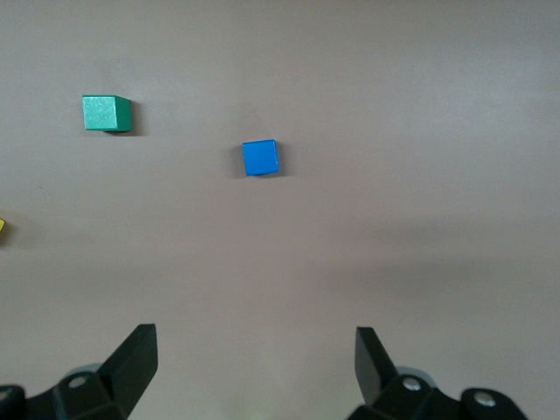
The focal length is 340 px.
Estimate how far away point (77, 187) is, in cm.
56.4
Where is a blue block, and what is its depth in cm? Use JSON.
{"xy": [259, 153], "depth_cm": 51.3}
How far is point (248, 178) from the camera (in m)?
0.567
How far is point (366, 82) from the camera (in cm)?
54.1
